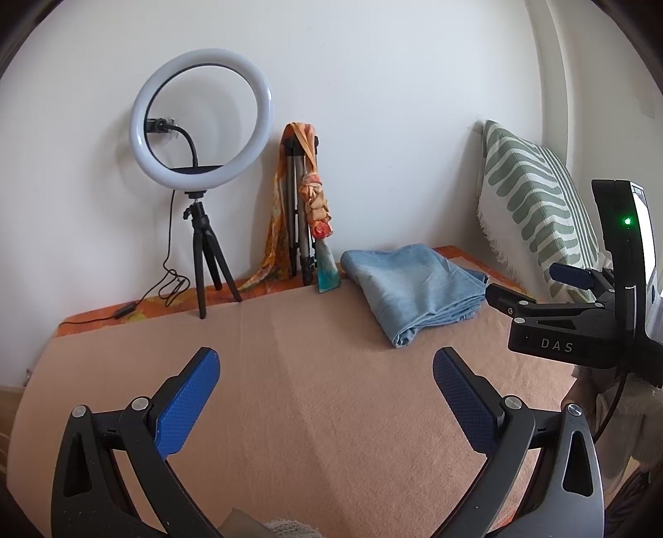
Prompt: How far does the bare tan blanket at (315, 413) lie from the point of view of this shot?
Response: 26.9 centimetres

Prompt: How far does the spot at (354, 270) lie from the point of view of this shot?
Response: 49.4 centimetres

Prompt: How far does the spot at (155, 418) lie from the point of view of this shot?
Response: 5.7 centimetres

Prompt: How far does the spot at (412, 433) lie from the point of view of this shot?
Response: 23.8 centimetres

